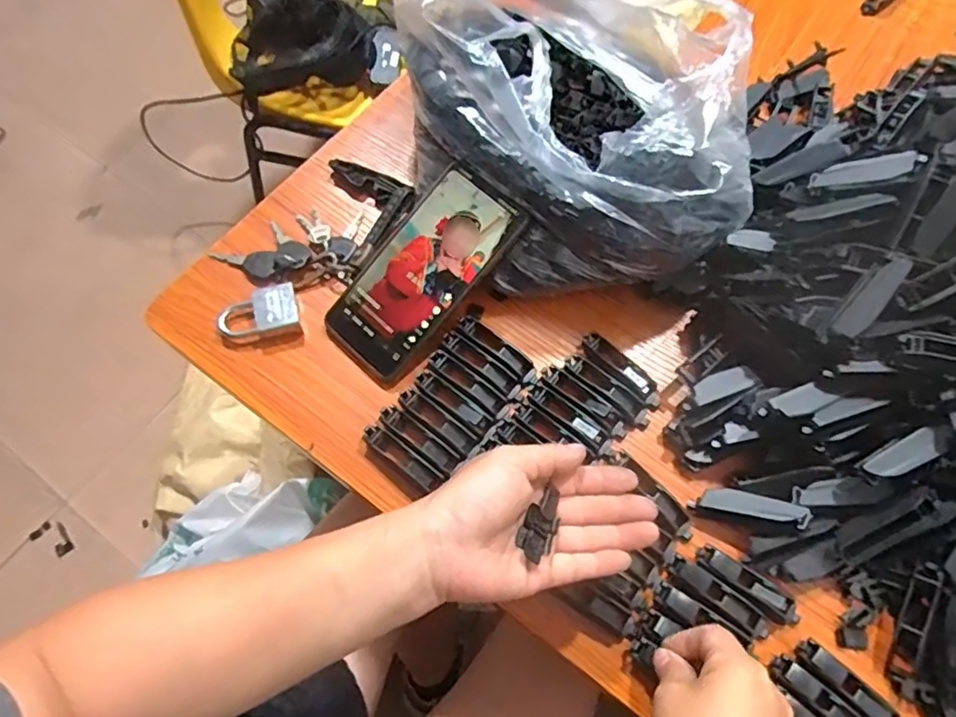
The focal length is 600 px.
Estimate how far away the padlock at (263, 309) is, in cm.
46.3
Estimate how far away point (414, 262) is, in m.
0.453
